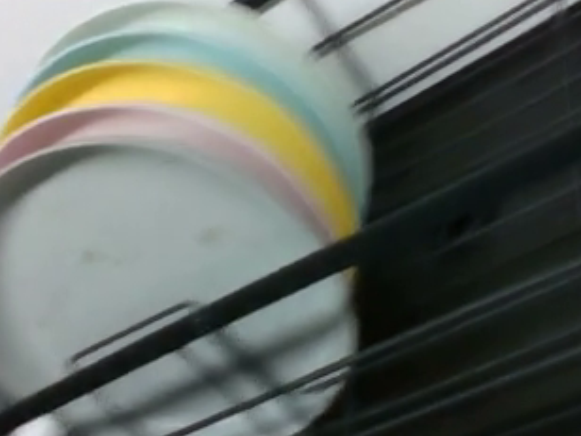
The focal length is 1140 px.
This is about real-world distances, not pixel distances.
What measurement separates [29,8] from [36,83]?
0.18 metres

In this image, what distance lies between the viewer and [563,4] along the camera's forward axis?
0.67 meters

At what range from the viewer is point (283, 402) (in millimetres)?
511

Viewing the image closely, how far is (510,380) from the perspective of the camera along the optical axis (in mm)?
476

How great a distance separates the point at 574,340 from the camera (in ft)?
1.57

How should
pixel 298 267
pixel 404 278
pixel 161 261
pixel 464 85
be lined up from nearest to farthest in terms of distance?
pixel 298 267, pixel 161 261, pixel 404 278, pixel 464 85

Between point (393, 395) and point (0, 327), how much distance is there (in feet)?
0.62

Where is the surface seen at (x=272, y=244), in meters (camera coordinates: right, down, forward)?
(-0.008, 0.011, 0.492)

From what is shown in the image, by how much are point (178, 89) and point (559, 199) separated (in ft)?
0.62

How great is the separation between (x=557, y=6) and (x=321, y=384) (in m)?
0.29

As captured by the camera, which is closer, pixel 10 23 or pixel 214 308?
pixel 214 308

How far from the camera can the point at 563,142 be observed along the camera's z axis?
0.38 metres

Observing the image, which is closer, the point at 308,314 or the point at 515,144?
the point at 308,314

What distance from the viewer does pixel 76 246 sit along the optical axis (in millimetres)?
507

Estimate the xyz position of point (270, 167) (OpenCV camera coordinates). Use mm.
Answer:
(-8, -22, 490)

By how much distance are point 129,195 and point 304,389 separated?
4.59 inches

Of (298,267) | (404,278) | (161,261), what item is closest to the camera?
(298,267)

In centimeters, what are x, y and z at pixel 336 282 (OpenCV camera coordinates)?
(2.1, 2.8, 50.8)

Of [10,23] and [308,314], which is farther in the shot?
[10,23]

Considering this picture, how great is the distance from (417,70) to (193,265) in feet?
0.85

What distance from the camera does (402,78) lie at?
710 millimetres

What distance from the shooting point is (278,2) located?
0.68 m

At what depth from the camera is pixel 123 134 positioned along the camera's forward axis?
463 mm
